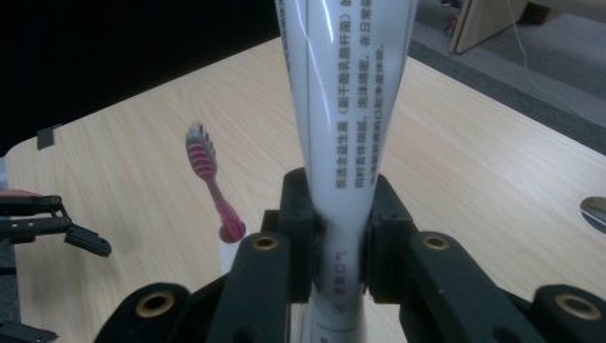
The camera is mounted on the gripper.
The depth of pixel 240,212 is 34.4 centimeters.
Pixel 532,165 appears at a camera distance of 36.3 centimeters.
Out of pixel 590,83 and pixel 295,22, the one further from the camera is pixel 590,83.
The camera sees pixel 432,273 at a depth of 6.1 centimeters.
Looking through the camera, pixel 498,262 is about 29.3 centimeters away.
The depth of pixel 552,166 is 36.0 centimeters.
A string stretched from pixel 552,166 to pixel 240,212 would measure 36.4 centimeters.
